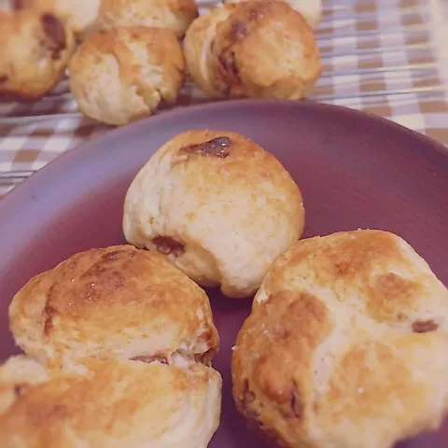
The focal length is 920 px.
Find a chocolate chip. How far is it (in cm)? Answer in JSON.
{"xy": [211, 147], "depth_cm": 28.2}
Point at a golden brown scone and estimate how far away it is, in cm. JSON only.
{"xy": [114, 311], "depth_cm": 24.4}
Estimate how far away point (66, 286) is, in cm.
25.0
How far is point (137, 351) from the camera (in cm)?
24.2
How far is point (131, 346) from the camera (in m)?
0.24
